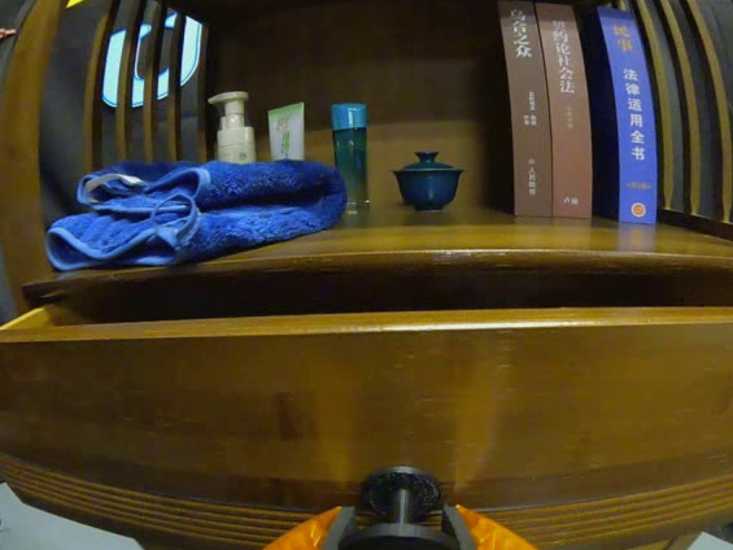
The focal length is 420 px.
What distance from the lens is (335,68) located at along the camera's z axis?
498mm

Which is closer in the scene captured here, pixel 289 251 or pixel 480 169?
pixel 289 251

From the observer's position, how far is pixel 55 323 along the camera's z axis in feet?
0.777

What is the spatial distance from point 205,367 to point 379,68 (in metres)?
0.501

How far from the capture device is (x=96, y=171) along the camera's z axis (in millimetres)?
290

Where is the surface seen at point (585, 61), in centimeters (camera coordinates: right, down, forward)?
(20.1, -25.3, 32.4)

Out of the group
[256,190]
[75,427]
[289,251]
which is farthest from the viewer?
[256,190]

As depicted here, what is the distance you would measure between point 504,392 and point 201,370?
10.2 centimetres

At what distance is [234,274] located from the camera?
20.9 centimetres

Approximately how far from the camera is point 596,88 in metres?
0.320

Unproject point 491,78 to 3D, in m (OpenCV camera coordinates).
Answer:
(0.148, -0.297, 0.474)

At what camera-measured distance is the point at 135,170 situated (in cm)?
30.9

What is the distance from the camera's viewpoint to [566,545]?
0.391ft

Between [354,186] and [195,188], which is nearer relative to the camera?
[195,188]

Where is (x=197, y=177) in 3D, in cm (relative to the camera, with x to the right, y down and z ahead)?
(-9.9, -7.0, 23.3)

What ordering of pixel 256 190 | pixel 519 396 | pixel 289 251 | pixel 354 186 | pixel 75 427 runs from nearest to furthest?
1. pixel 519 396
2. pixel 75 427
3. pixel 289 251
4. pixel 256 190
5. pixel 354 186

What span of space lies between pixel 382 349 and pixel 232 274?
11.3 centimetres

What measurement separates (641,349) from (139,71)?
0.515 metres

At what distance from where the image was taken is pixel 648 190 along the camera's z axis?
314mm

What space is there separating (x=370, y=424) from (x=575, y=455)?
76mm

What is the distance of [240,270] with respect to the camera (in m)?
0.207

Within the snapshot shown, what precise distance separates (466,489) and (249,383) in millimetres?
89

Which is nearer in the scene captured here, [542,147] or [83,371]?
[83,371]
